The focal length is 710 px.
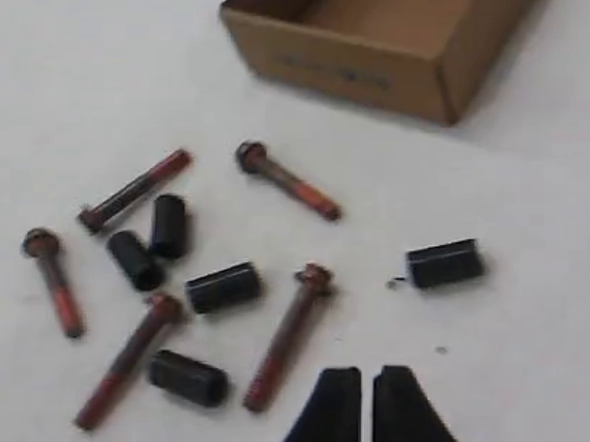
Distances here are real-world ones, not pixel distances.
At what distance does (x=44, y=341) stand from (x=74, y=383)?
0.038 metres

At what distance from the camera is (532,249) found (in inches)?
13.12

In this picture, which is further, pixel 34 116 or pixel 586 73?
pixel 34 116

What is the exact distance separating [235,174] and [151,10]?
8.33 inches

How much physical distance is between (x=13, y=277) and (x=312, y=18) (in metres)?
0.256

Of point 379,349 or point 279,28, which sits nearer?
point 379,349

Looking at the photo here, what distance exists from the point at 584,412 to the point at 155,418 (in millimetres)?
196

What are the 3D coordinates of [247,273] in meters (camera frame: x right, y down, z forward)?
(-0.024, 0.027, 0.362)

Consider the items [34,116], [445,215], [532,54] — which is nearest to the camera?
[445,215]

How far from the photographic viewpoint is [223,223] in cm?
40.8

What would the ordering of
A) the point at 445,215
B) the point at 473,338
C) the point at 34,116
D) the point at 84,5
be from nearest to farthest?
the point at 473,338 < the point at 445,215 < the point at 34,116 < the point at 84,5

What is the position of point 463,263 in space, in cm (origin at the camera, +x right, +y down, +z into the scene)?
(7.9, 2.0, 32.7)

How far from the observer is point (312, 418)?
9.4 centimetres

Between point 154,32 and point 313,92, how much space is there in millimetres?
166

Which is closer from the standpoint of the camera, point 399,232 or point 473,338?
point 473,338

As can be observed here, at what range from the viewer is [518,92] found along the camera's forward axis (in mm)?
398

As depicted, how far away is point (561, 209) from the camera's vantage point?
34.2 centimetres

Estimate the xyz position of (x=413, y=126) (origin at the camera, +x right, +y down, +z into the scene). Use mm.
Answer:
(69, -55, 407)

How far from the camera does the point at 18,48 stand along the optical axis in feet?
1.954

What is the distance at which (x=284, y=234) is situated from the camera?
1.275ft

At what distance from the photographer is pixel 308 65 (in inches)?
16.66

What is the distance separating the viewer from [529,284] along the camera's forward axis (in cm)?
32.3

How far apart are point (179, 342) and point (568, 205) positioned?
20.9cm
